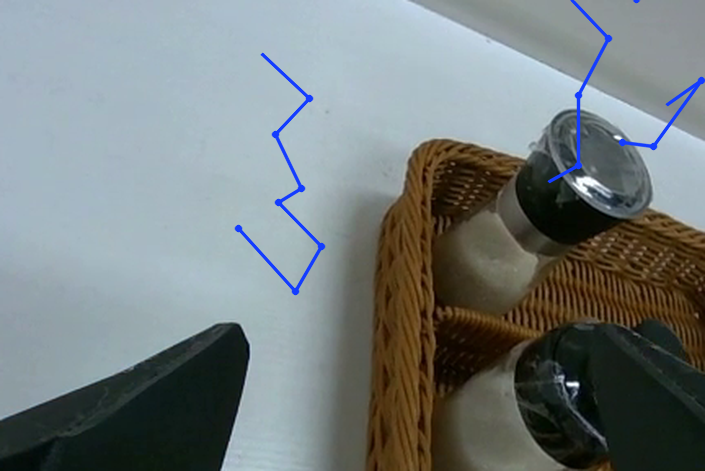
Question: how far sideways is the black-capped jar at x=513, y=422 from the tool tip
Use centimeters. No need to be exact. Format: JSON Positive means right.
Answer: {"right_cm": 4}

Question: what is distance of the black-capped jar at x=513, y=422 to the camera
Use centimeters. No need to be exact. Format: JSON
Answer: {"answer_cm": 26}

